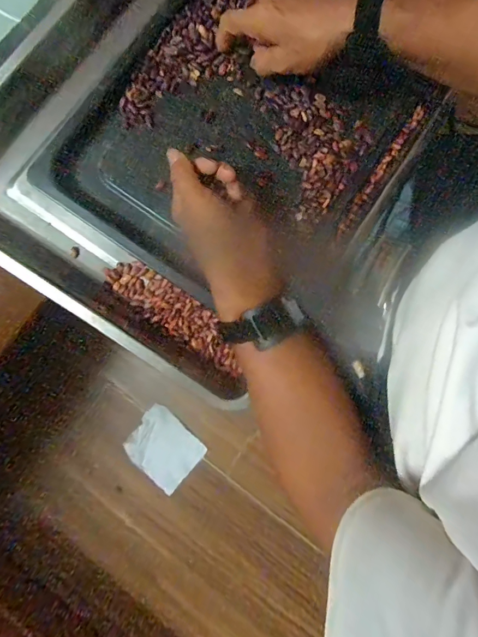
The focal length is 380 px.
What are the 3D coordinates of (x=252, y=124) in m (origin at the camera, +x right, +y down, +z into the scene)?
(0.016, -0.225, 0.388)

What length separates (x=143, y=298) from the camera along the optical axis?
16.59 inches

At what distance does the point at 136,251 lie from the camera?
38.9 cm

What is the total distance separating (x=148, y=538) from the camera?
915 millimetres

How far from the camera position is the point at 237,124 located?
1.278 ft

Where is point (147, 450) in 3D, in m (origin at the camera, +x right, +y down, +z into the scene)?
(-0.180, 0.244, 0.890)

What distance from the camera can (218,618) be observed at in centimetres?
91.8

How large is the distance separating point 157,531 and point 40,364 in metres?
0.443

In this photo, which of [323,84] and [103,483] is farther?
[103,483]

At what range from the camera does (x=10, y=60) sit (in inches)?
14.10

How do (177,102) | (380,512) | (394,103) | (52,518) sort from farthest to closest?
(52,518), (177,102), (394,103), (380,512)

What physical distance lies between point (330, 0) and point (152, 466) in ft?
2.857

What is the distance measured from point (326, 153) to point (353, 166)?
0.035m

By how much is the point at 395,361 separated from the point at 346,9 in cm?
31.1

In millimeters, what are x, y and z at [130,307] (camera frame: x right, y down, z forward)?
(-112, -22, 420)

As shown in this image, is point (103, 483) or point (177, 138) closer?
point (177, 138)

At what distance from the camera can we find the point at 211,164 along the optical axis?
0.335 m

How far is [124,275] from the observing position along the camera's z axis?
419 mm

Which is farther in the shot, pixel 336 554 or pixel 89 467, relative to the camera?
pixel 89 467

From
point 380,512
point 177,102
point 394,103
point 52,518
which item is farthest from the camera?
point 52,518

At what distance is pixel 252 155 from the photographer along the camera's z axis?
0.392 meters

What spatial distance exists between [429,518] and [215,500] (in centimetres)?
72.8

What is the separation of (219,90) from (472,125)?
0.273 meters
